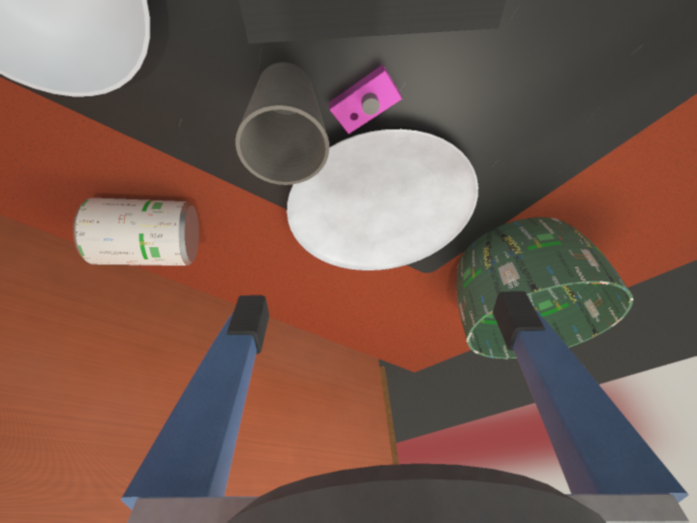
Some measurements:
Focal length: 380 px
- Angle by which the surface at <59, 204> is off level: 0 deg
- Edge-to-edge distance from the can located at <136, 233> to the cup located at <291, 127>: 137 millimeters
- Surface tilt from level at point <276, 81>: 83 deg
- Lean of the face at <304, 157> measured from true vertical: 7 deg
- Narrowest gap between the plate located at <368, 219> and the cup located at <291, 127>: 38 millimeters
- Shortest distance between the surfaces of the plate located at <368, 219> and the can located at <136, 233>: 109 millimeters
